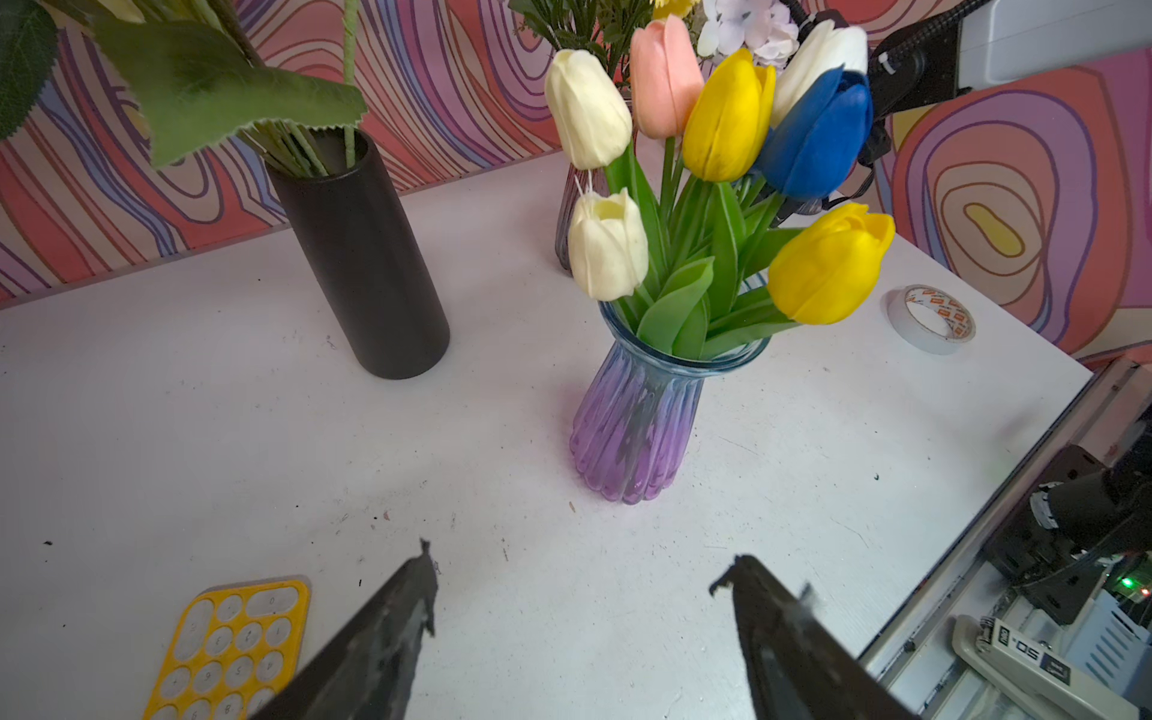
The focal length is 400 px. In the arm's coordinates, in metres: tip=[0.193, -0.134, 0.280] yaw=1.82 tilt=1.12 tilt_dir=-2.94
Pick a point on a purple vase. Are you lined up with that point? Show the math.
Purple vase: pixel (635, 429)
Spot straight below the gripper: (543, 649)
Gap right in the picture ≈ 0.055 m
Gap up in the picture ≈ 0.116 m
Picture right, in the arm's axes = (cos(yaw), sin(yaw)) = (cos(1.82), sin(1.82)) = (-0.247, 0.969)
Picture up, in the arm's axes = (-sin(yaw), cos(yaw)) = (-0.969, -0.247)
Move = gap right × picture right + gap up × picture up = 0.055 × (-0.247, 0.969) + 0.116 × (-0.969, -0.247) = (-0.126, 0.025) m
Target = tip + move = (0.193, -0.134) + (-0.126, 0.025) = (0.067, -0.109) m
Length of the move = √((-0.126)² + 0.025²) = 0.128 m
Lined up (within 0.02 m)? 0.128 ≥ 0.02, so no
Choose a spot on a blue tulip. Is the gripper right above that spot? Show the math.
Blue tulip: pixel (817, 138)
Spot straight below the gripper: (543, 649)
Gap right in the picture ≈ 0.083 m
Gap up in the picture ≈ 0.130 m
Picture right, in the arm's axes = (cos(yaw), sin(yaw)) = (cos(1.82), sin(1.82)) = (-0.247, 0.969)
Picture up, in the arm's axes = (-sin(yaw), cos(yaw)) = (-0.969, -0.247)
Move = gap right × picture right + gap up × picture up = 0.083 × (-0.247, 0.969) + 0.130 × (-0.969, -0.247) = (-0.146, 0.048) m
Target = tip + move = (0.193, -0.134) + (-0.146, 0.048) = (0.047, -0.086) m
Length of the move = √((-0.146)² + 0.048²) = 0.154 m
Lined up (within 0.02 m)? 0.154 ≥ 0.02, so no
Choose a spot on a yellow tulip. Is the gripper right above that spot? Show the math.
Yellow tulip: pixel (828, 264)
Spot straight below the gripper: (543, 649)
Gap right in the picture ≈ 0.085 m
Gap up in the picture ≈ 0.090 m
Picture right, in the arm's axes = (cos(yaw), sin(yaw)) = (cos(1.82), sin(1.82)) = (-0.247, 0.969)
Picture up, in the arm's axes = (-sin(yaw), cos(yaw)) = (-0.969, -0.247)
Move = gap right × picture right + gap up × picture up = 0.085 × (-0.247, 0.969) + 0.090 × (-0.969, -0.247) = (-0.108, 0.060) m
Target = tip + move = (0.193, -0.134) + (-0.108, 0.060) = (0.085, -0.074) m
Length of the move = √((-0.108)² + 0.060²) = 0.124 m
Lined up (within 0.02 m)? 0.124 ≥ 0.02, so no
